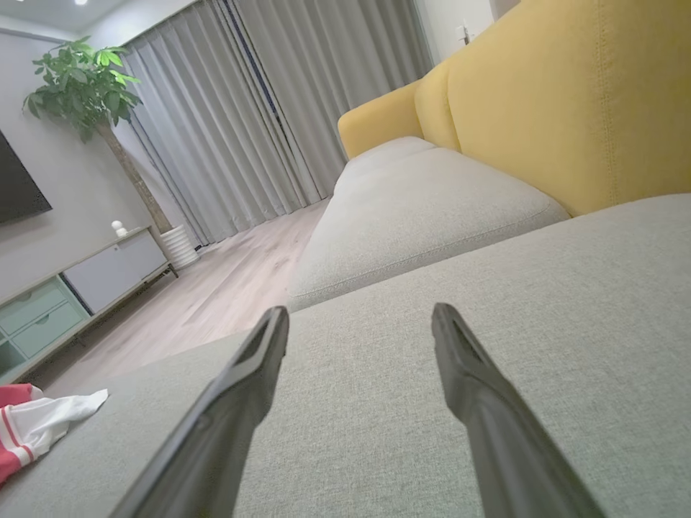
[request] What is the depth value of the surface at (196, 191)? Tell me briefly.
[reply] The scene depth at the surface at (196, 191) is 3946 mm.
[request] Which one's nearer, the surface at (335, 154) or the surface at (600, 85)? Use a full sentence.
[reply] When the surface at (335, 154) and the surface at (600, 85) are compared by distance to the camera, the closer is the surface at (600, 85).
[request] whether the surface at (586, 89) is farther from the viewer than the surface at (318, 135)
[reply] nope
[request] Distance, the surface at (196, 191) to the surface at (318, 135)? Use a full sentence.
[reply] Measured in 3D, the distance from the surface at (196, 191) to the surface at (318, 135) is 1456 mm.
[request] Which is the more distant of the surface at (2, 412) and the surface at (565, 265)? Use a full sentence.
[reply] In this photo, of the surface at (2, 412) and the surface at (565, 265), the more distant one is the surface at (2, 412).
[request] how far away is the surface at (565, 265) from the surface at (335, 154)
Use a full sentence.
[reply] A straight line from the surface at (335, 154) to the surface at (565, 265) would be 3557 mm long.
[request] Give me the direct distance from the surface at (2, 412) to the surface at (600, 85). Use a full sentence.
[reply] Measured point to point, the surface at (2, 412) and the surface at (600, 85) are 886 mm apart.
